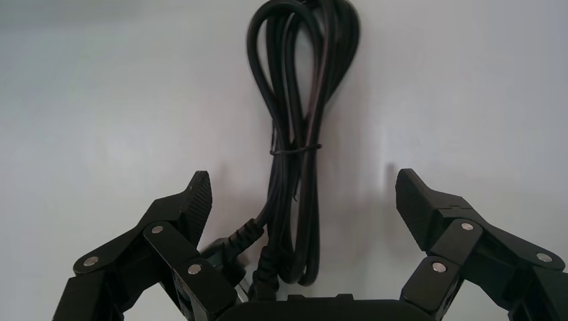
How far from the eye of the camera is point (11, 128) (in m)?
0.24

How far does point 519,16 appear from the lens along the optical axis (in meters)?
0.21

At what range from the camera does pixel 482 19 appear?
8.48 inches

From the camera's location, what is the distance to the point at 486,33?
216 mm

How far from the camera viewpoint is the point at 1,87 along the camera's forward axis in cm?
24.1

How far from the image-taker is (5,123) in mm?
243
